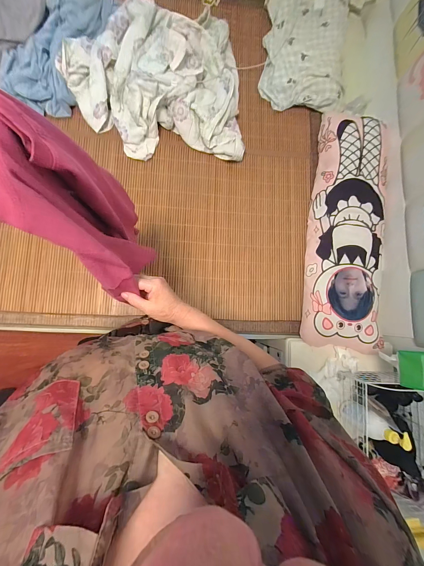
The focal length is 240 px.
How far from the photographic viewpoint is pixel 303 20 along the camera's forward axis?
1012 mm

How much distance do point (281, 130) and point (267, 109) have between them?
11.3 centimetres

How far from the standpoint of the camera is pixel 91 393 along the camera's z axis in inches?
10.45

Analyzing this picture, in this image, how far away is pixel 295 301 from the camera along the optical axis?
918 mm

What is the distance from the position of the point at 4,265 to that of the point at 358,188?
1298mm

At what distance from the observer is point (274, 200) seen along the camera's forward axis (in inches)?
39.24

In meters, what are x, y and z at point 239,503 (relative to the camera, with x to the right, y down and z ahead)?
(0.018, 0.146, 0.160)

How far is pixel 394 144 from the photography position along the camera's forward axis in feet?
3.007

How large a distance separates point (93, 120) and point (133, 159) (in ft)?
0.634

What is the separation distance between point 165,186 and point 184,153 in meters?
0.163

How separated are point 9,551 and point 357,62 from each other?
5.615ft

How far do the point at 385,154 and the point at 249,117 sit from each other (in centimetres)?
56.4

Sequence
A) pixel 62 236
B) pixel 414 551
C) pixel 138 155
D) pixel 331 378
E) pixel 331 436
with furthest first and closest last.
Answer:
pixel 138 155 → pixel 331 378 → pixel 62 236 → pixel 331 436 → pixel 414 551

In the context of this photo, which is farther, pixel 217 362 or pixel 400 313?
pixel 400 313

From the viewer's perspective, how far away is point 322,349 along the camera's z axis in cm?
87.4

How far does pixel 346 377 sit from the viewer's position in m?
0.840

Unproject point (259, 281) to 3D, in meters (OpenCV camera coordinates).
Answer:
(0.184, -0.007, 0.938)

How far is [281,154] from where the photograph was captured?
1025mm

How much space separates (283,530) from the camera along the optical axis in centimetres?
15.5

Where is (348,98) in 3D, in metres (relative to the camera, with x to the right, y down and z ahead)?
(0.613, -0.827, 1.088)

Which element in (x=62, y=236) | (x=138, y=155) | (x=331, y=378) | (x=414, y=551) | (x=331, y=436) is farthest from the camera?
(x=138, y=155)

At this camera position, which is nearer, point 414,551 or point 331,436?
point 414,551

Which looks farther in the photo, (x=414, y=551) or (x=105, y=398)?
(x=105, y=398)
